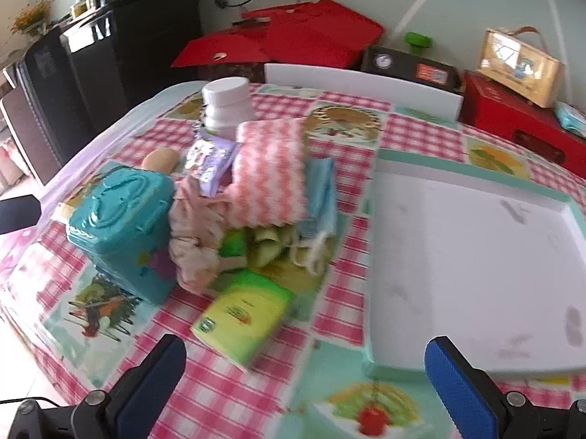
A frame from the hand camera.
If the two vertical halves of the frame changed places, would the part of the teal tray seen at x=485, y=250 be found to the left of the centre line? yes
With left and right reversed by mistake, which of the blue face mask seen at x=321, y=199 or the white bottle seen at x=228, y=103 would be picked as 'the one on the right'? the white bottle
